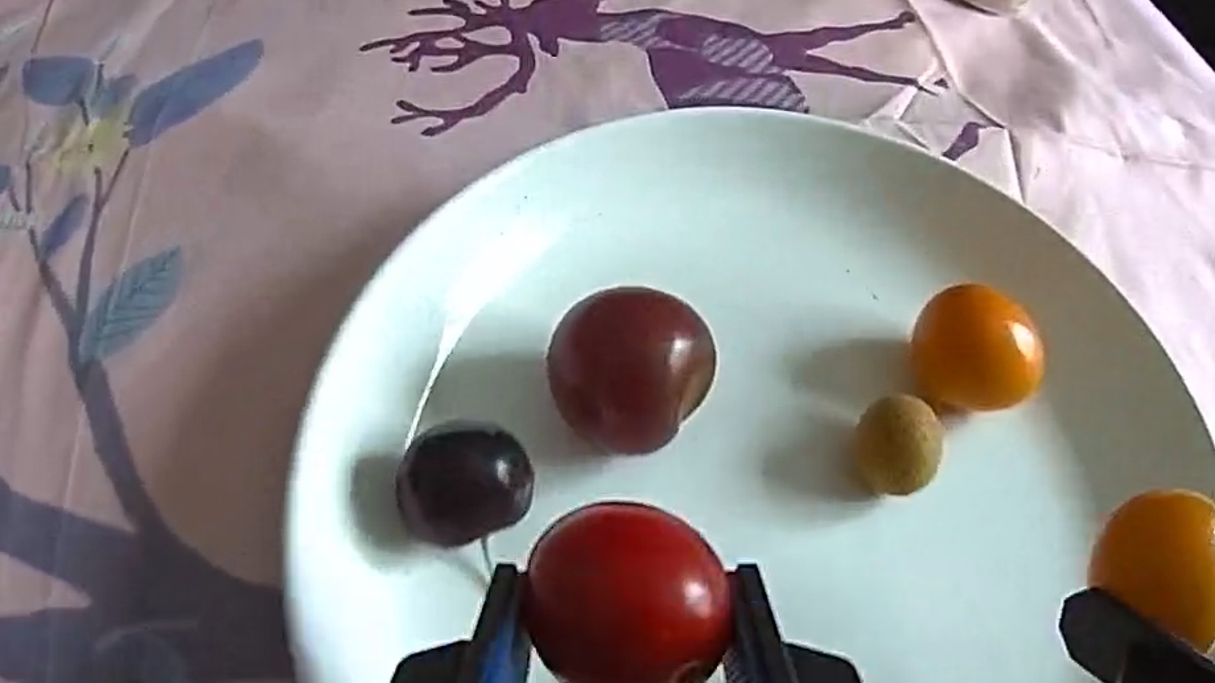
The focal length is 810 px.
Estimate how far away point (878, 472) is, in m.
0.200
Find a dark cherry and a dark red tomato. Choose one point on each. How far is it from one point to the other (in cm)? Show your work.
Dark cherry: at (464, 478), depth ≈ 17.1 cm
Dark red tomato: at (625, 592), depth ≈ 10.3 cm
Offset across the image ≈ 3.5 cm
Depth offset = 17.1 − 10.3 = 6.8 cm
Total distance = √(offset across the image² + depth offset²) = √(3.5² + 6.8²) = 7.6 cm
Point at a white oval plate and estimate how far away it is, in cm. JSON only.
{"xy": [808, 241], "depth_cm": 24.7}
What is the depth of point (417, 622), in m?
0.172
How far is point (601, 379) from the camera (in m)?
0.183
